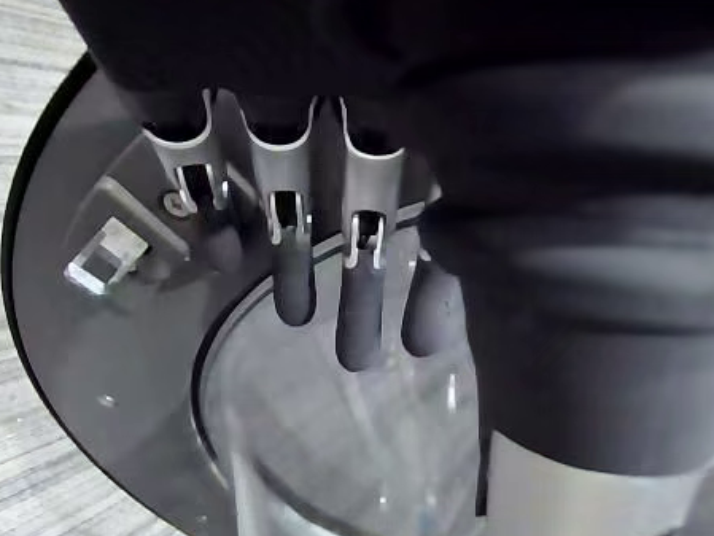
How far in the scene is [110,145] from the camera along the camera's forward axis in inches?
6.56

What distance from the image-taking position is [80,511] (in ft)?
1.47

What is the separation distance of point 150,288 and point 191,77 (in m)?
0.11

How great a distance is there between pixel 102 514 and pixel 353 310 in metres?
0.46

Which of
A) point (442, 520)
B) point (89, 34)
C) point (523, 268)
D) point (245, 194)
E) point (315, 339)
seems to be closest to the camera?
point (523, 268)

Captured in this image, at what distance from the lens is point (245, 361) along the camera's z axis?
0.19 metres

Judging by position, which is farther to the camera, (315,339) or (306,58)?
(315,339)

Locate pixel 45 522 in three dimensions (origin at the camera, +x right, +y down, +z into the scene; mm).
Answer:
(-281, 230, 428)

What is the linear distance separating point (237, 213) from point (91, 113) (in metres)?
0.06

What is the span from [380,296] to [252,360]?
69 mm

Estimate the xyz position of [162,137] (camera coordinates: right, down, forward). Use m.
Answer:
(-0.044, -0.029, 0.114)

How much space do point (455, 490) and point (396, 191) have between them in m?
0.16

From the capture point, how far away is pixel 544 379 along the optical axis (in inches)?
2.40

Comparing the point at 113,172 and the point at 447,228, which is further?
the point at 113,172

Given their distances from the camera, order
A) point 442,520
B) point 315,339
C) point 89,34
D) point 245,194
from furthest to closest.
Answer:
point 442,520
point 315,339
point 245,194
point 89,34

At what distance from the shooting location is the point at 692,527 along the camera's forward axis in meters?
0.20

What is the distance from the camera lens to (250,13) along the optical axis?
0.236 feet

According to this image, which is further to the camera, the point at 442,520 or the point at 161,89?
the point at 442,520

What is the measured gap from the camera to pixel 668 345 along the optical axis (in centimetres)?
5.4

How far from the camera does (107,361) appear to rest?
196mm

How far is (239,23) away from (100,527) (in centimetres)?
52.7

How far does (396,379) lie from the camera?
18.7cm

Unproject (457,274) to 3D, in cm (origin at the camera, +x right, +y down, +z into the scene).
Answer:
(1.5, 0.1, 7.0)
